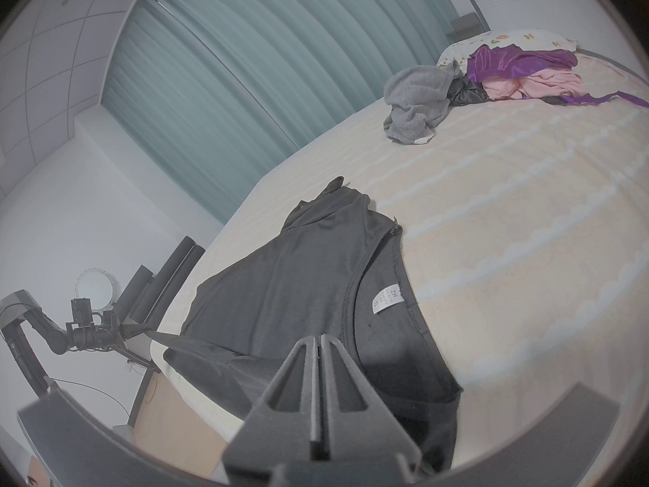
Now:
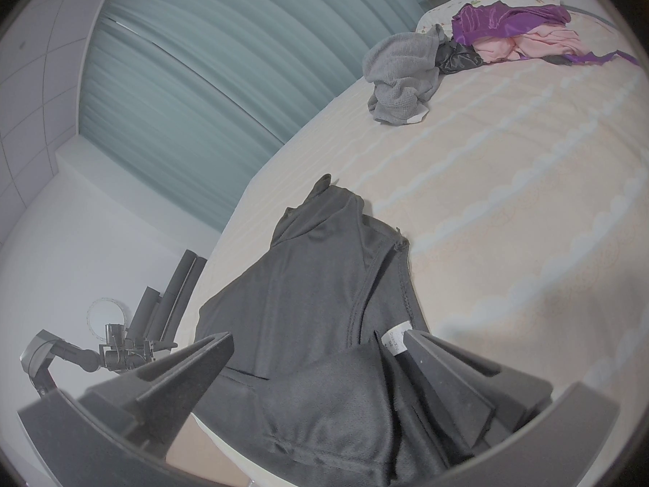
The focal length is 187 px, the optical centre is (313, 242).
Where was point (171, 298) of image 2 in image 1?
[163, 281]
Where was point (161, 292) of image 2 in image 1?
[154, 273]
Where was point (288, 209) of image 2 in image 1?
[301, 202]
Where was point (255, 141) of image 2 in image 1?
[271, 142]
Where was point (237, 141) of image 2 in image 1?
[254, 139]
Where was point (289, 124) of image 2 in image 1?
[306, 130]
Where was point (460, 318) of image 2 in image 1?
[438, 283]
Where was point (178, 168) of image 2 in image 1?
[192, 155]
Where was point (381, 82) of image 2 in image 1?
[398, 106]
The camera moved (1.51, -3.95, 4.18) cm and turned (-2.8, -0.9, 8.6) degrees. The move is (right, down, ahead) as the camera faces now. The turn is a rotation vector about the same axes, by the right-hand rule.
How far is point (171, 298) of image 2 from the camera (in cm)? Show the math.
Same point in image 1: (163, 281)
Lens distortion: too large to triangulate
Depth by eye: about 173.2 cm
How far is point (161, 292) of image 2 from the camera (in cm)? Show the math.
Same point in image 1: (154, 273)
Lens distortion: too large to triangulate
Depth by eye: about 173.6 cm
